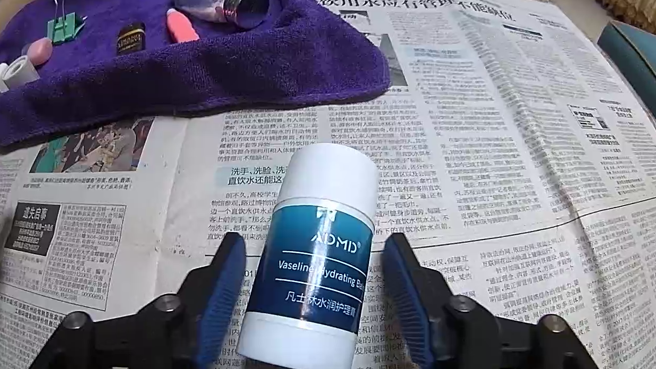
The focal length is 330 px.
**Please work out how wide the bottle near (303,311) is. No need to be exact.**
The real width of the bottle near (303,311) is roughly 3 cm.

